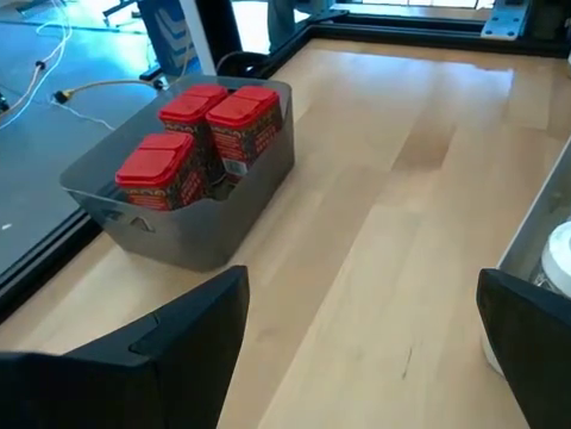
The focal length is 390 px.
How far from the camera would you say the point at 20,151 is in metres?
2.33

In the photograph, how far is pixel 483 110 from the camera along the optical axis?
44.9cm

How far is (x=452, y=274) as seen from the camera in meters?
0.30

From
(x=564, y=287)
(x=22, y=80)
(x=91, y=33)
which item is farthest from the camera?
(x=91, y=33)

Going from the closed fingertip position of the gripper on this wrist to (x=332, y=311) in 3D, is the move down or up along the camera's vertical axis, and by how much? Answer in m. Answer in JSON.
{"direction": "down", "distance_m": 0.055}

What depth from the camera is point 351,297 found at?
30.1cm

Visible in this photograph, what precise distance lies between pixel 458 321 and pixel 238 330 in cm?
22.7

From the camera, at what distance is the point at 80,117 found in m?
2.52

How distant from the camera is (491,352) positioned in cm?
24.1

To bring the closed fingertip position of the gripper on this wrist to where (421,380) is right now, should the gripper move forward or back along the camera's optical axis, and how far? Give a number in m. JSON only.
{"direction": "forward", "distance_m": 0.139}

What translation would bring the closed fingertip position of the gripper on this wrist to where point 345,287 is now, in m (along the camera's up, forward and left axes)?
(-0.039, 0.200, -0.029)

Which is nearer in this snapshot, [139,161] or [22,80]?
[139,161]

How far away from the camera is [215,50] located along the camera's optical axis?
1.36 meters

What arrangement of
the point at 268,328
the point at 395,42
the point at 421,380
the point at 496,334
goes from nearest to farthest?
the point at 496,334 < the point at 421,380 < the point at 268,328 < the point at 395,42

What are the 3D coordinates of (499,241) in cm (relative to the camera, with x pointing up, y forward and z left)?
(-2.3, 31.3, -18.2)

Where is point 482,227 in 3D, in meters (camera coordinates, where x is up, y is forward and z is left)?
(-0.011, 0.326, -0.174)

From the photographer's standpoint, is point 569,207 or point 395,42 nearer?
point 569,207

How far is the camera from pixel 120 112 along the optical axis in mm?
2521

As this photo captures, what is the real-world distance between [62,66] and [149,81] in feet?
3.04

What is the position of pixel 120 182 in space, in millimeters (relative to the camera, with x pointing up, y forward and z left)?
(25, 317, 130)

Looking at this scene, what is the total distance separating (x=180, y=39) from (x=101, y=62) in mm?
773

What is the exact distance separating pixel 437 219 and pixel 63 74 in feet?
11.24

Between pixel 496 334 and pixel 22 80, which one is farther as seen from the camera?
pixel 22 80

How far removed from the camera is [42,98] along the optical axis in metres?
2.80

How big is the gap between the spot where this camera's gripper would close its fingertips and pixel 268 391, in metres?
0.18

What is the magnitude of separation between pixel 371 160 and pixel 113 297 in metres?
0.28

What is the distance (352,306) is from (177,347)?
243 millimetres
